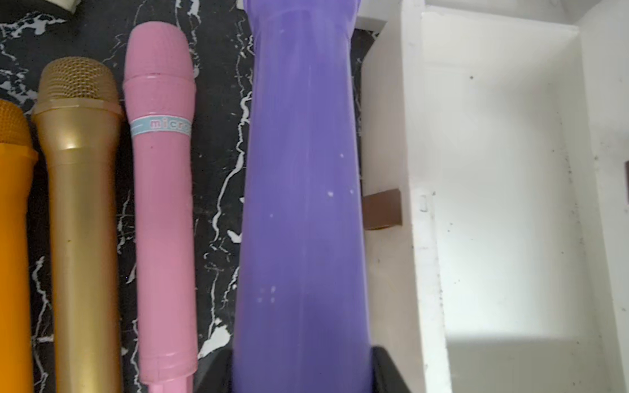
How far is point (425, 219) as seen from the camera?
211 millimetres

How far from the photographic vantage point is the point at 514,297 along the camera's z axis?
29.3 cm

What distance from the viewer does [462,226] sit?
29.5cm

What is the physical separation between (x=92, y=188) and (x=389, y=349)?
0.195 meters

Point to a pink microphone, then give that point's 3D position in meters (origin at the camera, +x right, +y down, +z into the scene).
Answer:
(163,205), at (-0.090, 0.004, 0.225)

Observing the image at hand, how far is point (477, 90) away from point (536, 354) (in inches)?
7.48

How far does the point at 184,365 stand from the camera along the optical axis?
0.724 feet

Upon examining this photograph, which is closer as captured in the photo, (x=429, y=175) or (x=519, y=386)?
(x=429, y=175)

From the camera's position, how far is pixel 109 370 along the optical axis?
0.214m

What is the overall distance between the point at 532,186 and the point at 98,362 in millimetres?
320

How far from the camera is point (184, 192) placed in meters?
0.233

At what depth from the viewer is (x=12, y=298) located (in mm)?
205

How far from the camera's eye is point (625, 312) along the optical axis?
0.207 metres

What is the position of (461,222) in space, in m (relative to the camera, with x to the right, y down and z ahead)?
(0.111, 0.017, 0.295)

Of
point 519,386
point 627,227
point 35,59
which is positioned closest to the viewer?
point 627,227

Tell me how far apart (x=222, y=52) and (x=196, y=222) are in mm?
122

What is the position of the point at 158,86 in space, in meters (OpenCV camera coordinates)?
(-0.097, -0.065, 0.226)

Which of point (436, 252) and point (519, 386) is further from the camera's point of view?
point (519, 386)

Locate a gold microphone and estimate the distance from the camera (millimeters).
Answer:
(81, 235), 210 millimeters

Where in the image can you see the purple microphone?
[301, 175]
